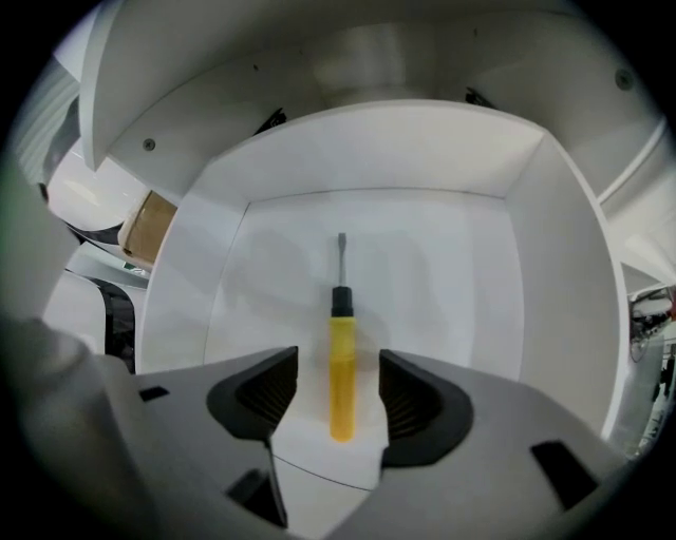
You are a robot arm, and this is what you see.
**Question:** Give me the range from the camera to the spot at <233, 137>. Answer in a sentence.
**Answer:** Its depth is about 16.9 centimetres.

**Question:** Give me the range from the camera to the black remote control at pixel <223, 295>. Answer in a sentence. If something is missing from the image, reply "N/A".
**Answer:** N/A

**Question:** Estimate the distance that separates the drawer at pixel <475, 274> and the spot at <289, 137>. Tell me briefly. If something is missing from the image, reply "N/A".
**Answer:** Estimated: 18.2 centimetres.

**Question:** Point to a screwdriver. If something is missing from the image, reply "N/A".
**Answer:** <340, 380>

